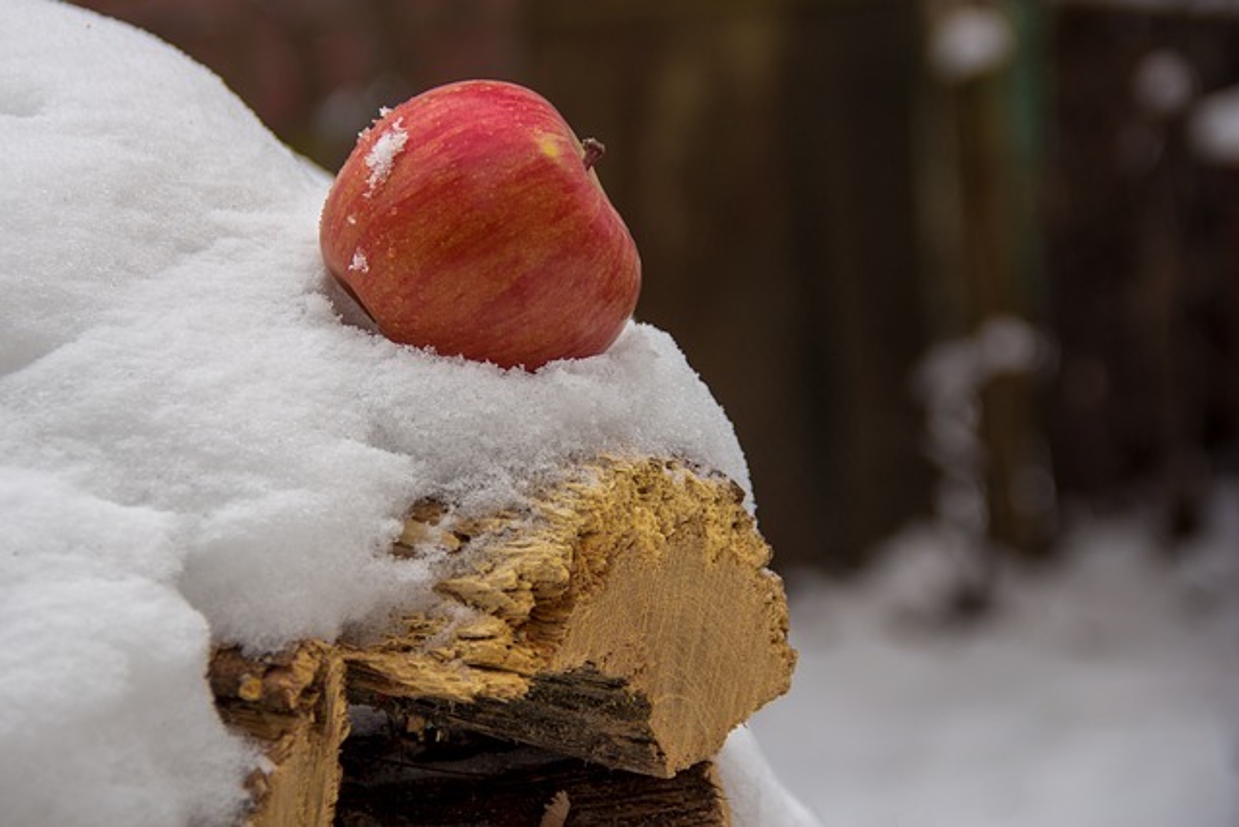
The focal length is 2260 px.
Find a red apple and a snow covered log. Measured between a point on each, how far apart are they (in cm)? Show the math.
Red apple: at (483, 229), depth: about 55.0 cm
Snow covered log: at (597, 622), depth: about 53.0 cm
Difference in the image plane: about 9.8 cm
Depth difference = 55.0 - 53.0 = 2.0 cm
Straight-line distance = sqrt(difference in the image plane^2 + depth difference^2) = sqrt(9.8^2 + 2.0^2) = 10.0 cm
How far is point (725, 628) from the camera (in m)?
0.563
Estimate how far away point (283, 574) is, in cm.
50.4
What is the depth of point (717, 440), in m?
0.593
